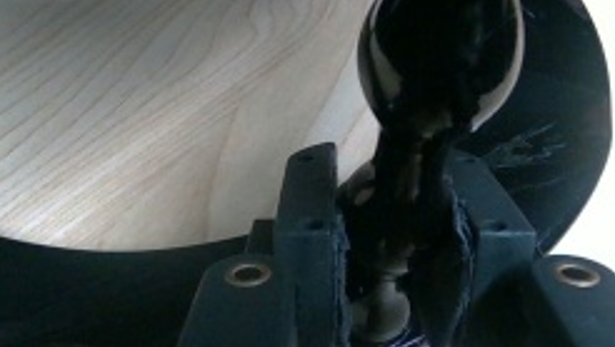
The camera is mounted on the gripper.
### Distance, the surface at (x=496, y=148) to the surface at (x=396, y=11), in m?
approx. 0.08 metres

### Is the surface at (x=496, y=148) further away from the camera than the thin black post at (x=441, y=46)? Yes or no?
yes

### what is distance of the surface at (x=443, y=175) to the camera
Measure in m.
approx. 0.08 metres

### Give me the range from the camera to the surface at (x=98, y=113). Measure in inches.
approx. 6 inches

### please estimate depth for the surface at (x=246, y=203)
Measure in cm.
approx. 14 centimetres

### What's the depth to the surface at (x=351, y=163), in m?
approx. 0.15 metres

